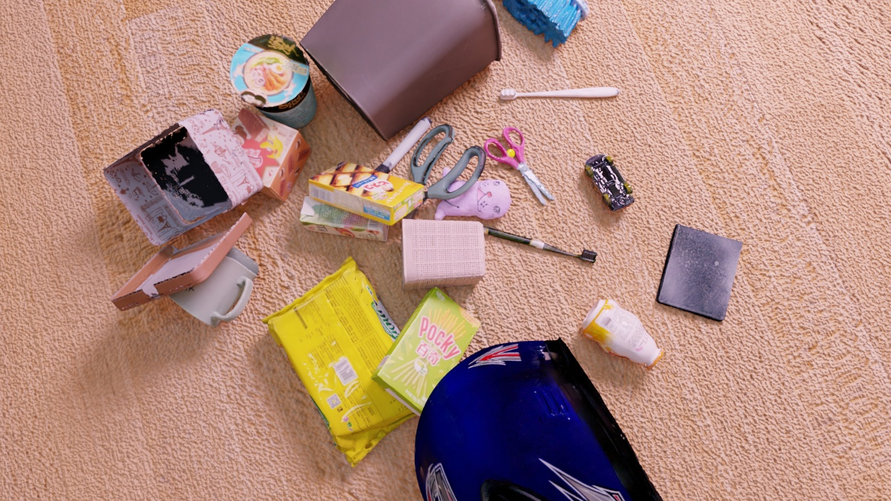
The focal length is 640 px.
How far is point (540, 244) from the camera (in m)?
0.92
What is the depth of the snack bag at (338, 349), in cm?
87.6
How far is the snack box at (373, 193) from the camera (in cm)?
89.7
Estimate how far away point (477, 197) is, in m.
0.91
